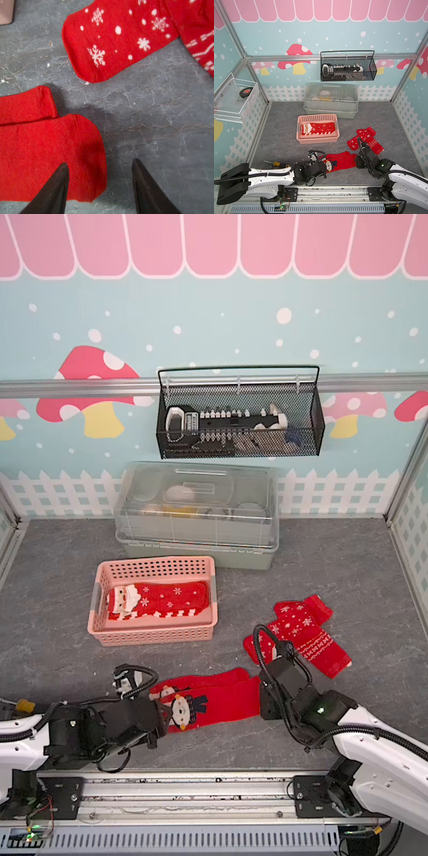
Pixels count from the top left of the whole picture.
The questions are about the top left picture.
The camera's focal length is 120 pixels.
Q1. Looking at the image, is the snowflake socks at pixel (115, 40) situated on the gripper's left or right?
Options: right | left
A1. right

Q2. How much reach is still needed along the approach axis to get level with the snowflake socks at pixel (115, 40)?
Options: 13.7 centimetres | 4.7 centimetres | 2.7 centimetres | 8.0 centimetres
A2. 8.0 centimetres

